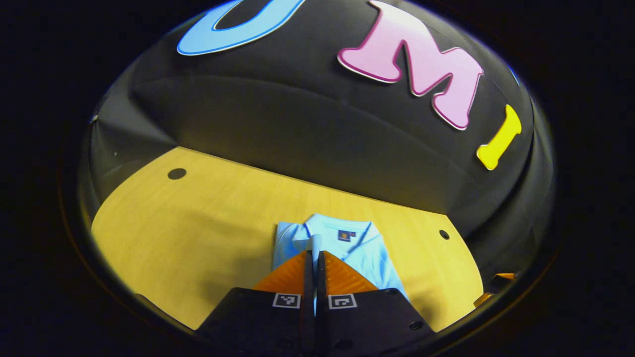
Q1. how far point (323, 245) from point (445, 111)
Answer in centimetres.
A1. 40.6 cm

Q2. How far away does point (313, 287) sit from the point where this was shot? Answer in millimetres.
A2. 77 mm

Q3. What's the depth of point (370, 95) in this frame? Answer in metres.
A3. 0.233 m

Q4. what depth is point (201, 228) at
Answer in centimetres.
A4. 20.6 cm

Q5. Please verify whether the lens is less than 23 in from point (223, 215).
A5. yes

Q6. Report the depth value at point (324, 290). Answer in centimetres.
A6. 7.2 cm

